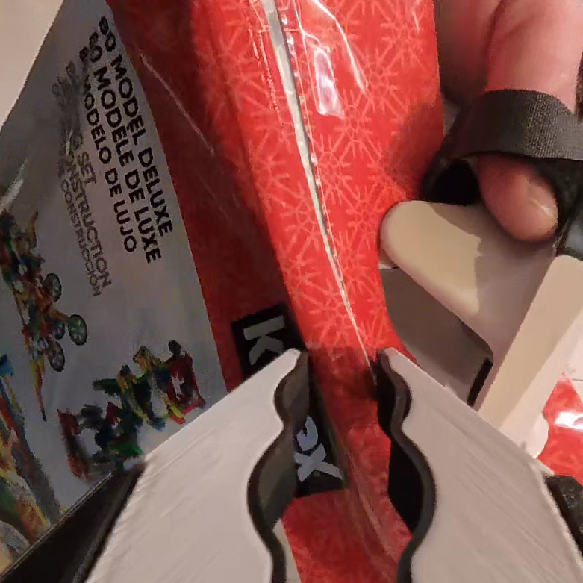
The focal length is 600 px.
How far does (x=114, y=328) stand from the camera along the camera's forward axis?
7.79 inches

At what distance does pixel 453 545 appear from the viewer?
74mm

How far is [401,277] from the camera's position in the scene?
0.185 meters

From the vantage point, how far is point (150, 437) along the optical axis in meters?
0.193

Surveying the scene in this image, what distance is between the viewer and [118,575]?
2.88 inches

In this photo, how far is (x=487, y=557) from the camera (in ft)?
0.236

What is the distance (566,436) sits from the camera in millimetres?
149

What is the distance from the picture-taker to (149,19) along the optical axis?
0.531 ft

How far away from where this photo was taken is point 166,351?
18.2cm
